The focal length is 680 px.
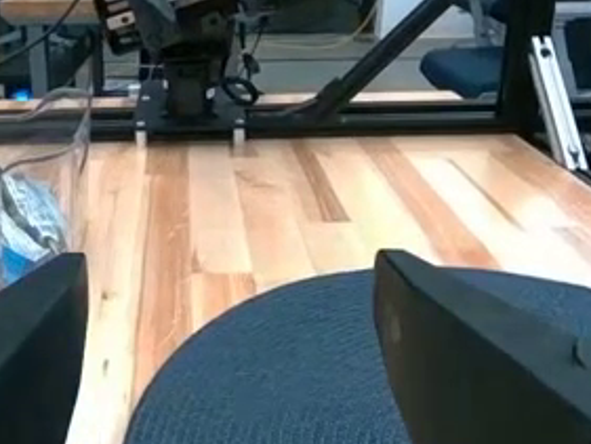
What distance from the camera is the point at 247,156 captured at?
702mm

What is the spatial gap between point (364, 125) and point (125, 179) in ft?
0.932

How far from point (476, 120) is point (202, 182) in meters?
0.333

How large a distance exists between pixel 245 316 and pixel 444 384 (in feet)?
1.158

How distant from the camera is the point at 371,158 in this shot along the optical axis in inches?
27.94

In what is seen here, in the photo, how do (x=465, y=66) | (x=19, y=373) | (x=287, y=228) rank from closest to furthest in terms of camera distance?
(x=19, y=373)
(x=287, y=228)
(x=465, y=66)

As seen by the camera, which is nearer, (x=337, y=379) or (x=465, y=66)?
(x=337, y=379)

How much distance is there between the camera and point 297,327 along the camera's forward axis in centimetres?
43.2

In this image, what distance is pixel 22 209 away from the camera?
46.7 centimetres

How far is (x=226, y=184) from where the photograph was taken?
0.629 meters

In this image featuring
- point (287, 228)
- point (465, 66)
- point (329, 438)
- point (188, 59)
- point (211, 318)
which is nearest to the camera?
point (329, 438)

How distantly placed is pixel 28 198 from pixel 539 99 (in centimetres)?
53.1

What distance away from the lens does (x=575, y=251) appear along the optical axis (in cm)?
54.7

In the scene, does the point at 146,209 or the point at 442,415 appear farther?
the point at 146,209

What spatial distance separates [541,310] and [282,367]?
6.64 inches

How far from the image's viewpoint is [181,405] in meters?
0.360

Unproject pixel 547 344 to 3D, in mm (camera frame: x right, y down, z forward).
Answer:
(26, 13, 79)

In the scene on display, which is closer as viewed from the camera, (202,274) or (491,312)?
(491,312)

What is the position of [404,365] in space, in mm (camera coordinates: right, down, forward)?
(14, 20, 100)

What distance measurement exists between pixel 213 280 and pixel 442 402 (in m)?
0.393

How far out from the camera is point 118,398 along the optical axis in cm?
35.8

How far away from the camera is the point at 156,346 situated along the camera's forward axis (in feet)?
1.322

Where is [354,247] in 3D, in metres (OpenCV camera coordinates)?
(0.042, 0.018, 0.534)
